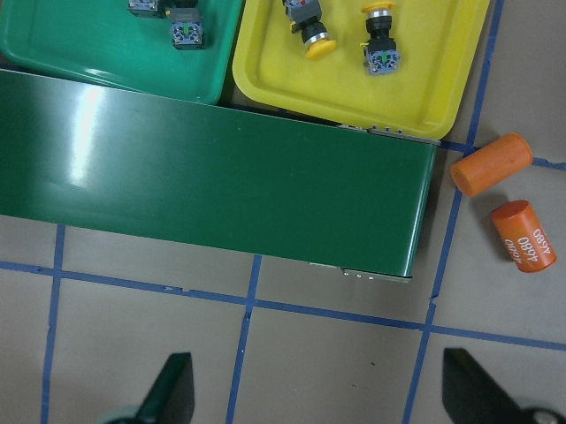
> Straight-line distance, point (x=279, y=363) to point (x=363, y=328)? Measure in mm. Tell me briefly.
Roughly 121 mm in a straight line.
> the depth at point (x=18, y=244)? Measure in mm. Tell me briefly.
It's 509 mm away.
> Looking at this photo, is point (x=383, y=294) farther from the camera than point (x=409, y=208)? Write 1 for yes and 0 for no.
1
> I want to know how far point (x=279, y=363) is from the camera. Measure in mm. Tell me briefly.
Point (x=279, y=363) sits about 543 mm away.
> What is the distance between the camera and point (x=527, y=99)? Measure in mm. Tell me briefly.
505 mm.
> depth of point (x=508, y=159)
Measure in mm. Tell me briefly.
It's roughly 476 mm from the lens.
> Estimate the camera's range to point (x=363, y=328). Measure in mm. Tell me briefly.
About 540 mm from the camera.
> I'd like to know the distance between point (x=383, y=294) and point (x=527, y=99). Measure in mm. Tell me briefly.
roughly 301 mm
